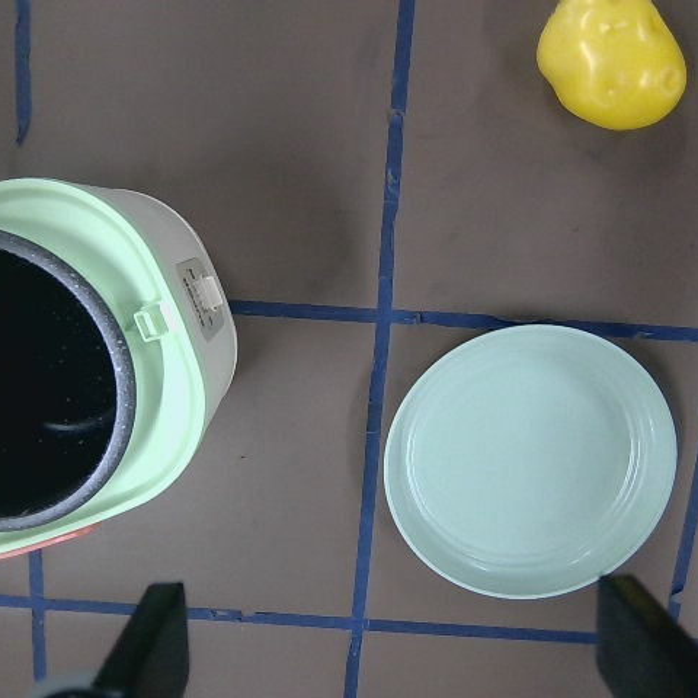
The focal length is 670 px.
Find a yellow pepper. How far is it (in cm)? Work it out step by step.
Pixel: (611, 58)
Endpoints: (538, 64), (684, 64)
Span in the image = 684 - 538 = 146 px
True span ≈ 8.3 cm
Depth = focal length * true span / span in the image = 670 * 8.3 / 146 = 38.1 cm
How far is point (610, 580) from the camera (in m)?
0.142
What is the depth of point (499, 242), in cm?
45.8
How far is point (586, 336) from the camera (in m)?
0.454
